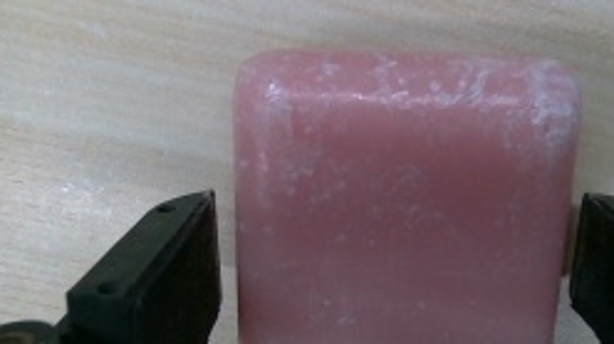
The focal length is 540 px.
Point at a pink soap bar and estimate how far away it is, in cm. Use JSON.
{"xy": [404, 149], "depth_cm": 7.0}
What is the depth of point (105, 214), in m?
0.11
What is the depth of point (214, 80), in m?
0.11
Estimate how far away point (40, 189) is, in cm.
11.4
